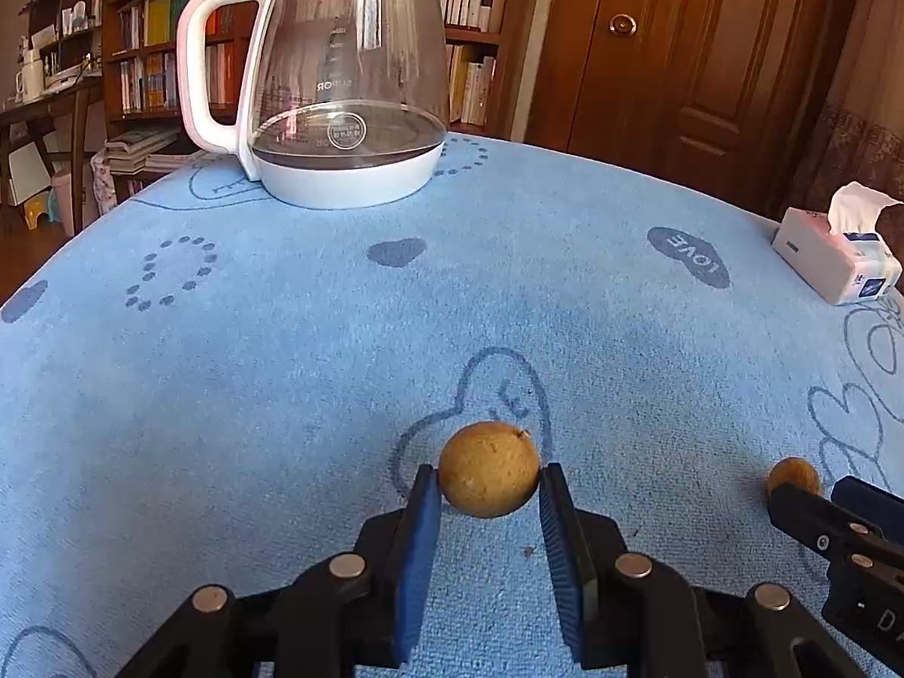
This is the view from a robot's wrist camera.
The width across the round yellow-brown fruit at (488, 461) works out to 1.0 inches.
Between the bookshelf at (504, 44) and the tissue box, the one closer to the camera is the tissue box.
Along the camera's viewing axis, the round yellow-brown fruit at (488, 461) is 4.4 inches out.
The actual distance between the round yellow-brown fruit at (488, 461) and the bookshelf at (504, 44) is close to 44.4 inches.
